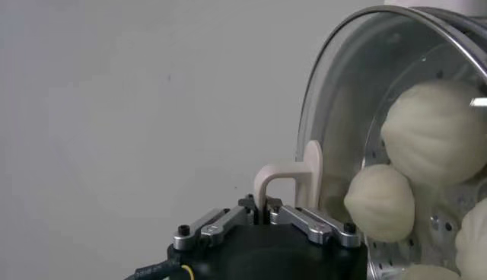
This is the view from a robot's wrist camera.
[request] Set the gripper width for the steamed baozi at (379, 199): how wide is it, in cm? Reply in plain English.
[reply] The real width of the steamed baozi at (379, 199) is roughly 6.1 centimeters.
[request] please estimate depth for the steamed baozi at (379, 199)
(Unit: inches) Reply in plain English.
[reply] The steamed baozi at (379, 199) has a depth from the camera of 9.1 inches.
